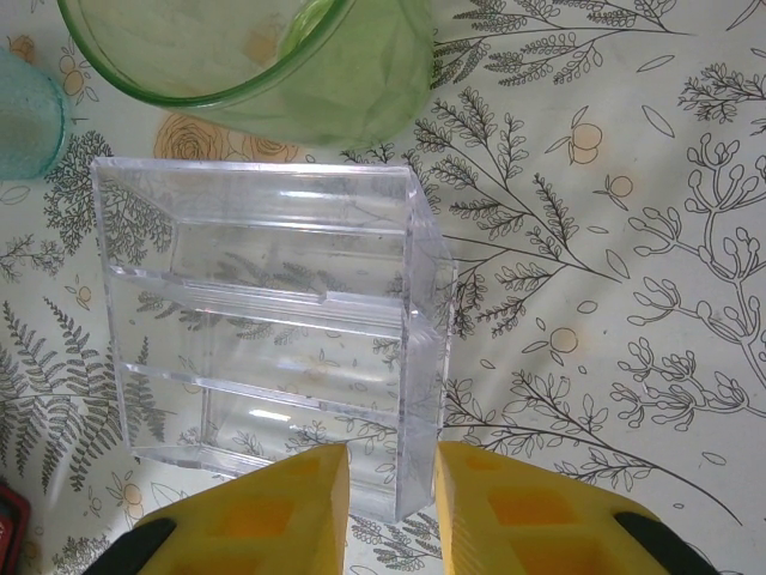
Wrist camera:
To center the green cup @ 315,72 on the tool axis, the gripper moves 16 millimetres to the left and 71 millimetres up.
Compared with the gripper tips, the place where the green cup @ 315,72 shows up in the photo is higher.
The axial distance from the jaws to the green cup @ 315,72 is 37 millimetres.
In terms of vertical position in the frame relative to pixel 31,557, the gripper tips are further up.
